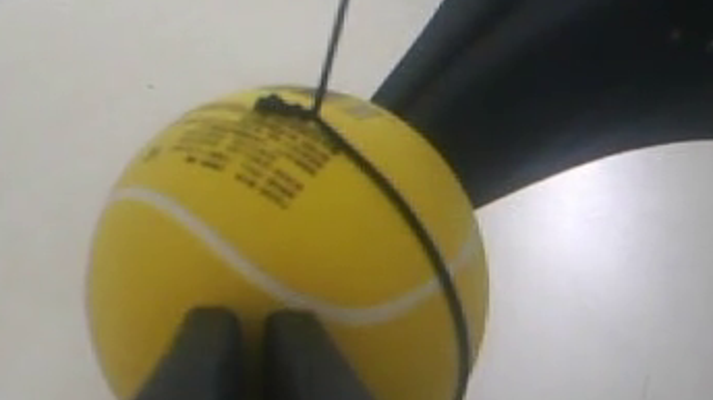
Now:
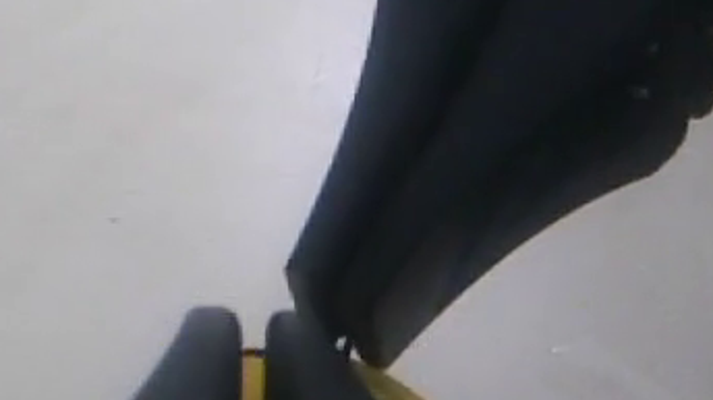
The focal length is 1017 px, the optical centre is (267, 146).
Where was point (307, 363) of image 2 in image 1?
on the gripper
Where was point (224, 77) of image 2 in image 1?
hidden
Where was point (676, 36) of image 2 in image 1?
moved
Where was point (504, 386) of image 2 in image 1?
out of view
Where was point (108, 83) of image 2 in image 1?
hidden
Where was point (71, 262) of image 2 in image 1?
hidden
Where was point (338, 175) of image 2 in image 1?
moved
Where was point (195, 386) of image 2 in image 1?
on the gripper
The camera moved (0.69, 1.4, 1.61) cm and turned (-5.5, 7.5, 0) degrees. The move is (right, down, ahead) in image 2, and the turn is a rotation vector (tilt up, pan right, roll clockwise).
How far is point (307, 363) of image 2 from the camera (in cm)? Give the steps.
In image 1: it moves with the camera, so can't triangulate
Depth by eye ≈ 10.0 cm
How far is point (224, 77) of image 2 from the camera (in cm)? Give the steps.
In image 1: hidden, so can't triangulate
Depth by eye ≈ 53.5 cm
